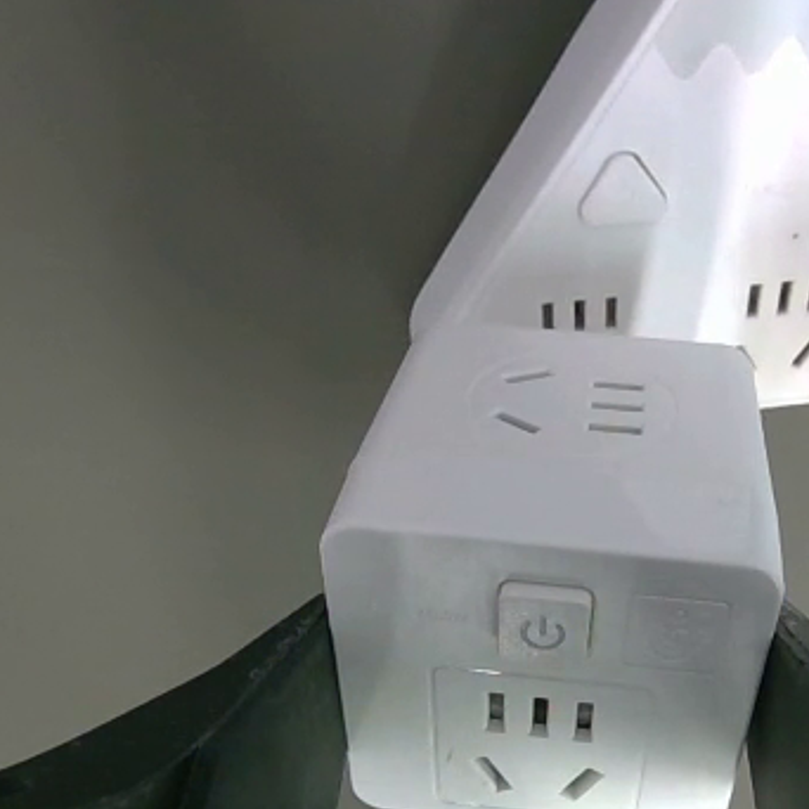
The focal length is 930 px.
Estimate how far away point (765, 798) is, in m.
0.128
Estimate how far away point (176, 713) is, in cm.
9.5
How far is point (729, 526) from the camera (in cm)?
11.6
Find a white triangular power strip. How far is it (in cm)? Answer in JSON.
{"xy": [767, 93], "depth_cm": 15.9}
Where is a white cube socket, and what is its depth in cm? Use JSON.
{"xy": [552, 542], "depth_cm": 11.3}
